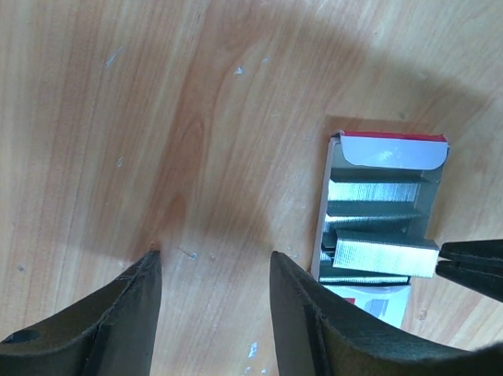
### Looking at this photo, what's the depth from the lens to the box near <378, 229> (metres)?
0.148

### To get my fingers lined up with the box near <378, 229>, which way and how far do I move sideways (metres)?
0.061 right

